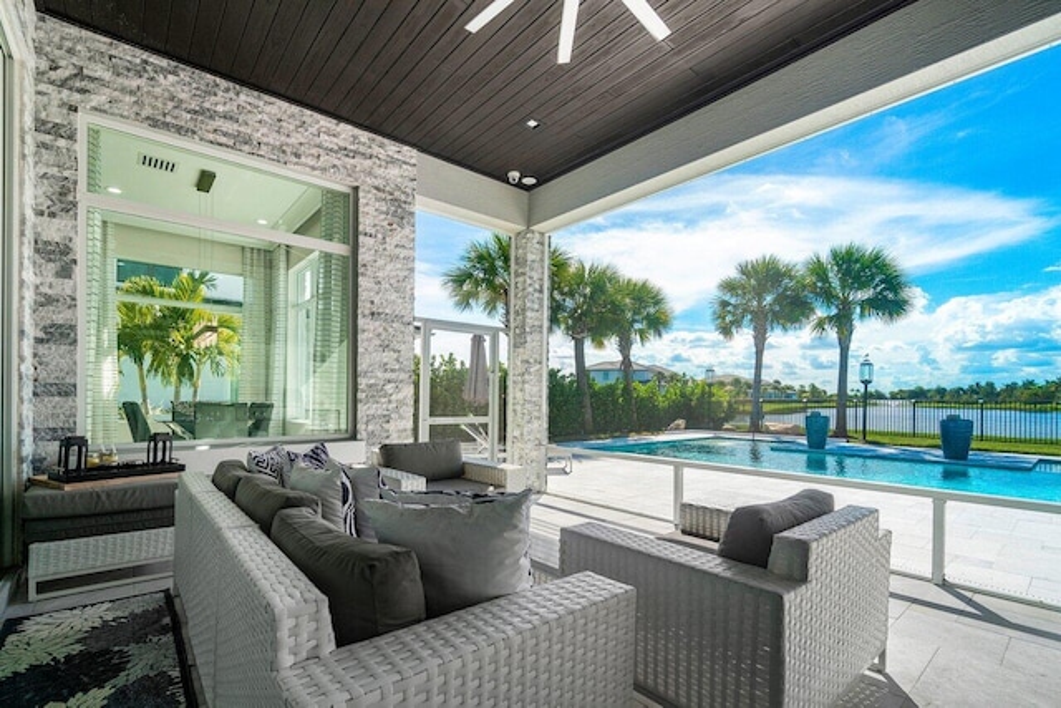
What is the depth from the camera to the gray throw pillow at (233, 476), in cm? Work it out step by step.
Edge pixels: (240, 460), (219, 490)
Real size parallel to the image plane ≈ 17.2 cm
Size in the image = sqrt((240 - 219)^2 + (490 - 460)^2) = 37 px
Focal length ≈ 520 px
Depth = focal length * real size / size in the image = 520 * 17.2 / 37 = 241.7 cm
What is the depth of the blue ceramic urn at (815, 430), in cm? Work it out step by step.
Edge pixels: (817, 410), (817, 450)
Real size parallel to the image plane ≈ 35.5 cm
Size in the image = 450 - 410 = 40 px
Depth = focal length * real size / size in the image = 520 * 35.5 / 40 = 461.5 cm
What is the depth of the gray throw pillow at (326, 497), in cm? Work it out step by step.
Edge pixels: (285, 477), (345, 529)
Real size parallel to the image plane ≈ 30.0 cm
Size in the image = sqrt((345 - 285)^2 + (529 - 477)^2) = 79 px
Depth = focal length * real size / size in the image = 520 * 30.0 / 79 = 197.5 cm
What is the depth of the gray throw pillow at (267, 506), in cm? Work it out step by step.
Edge pixels: (239, 481), (318, 514)
Real size parallel to the image plane ≈ 29.6 cm
Size in the image = sqrt((318 - 239)^2 + (514 - 481)^2) = 86 px
Depth = focal length * real size / size in the image = 520 * 29.6 / 86 = 179.0 cm
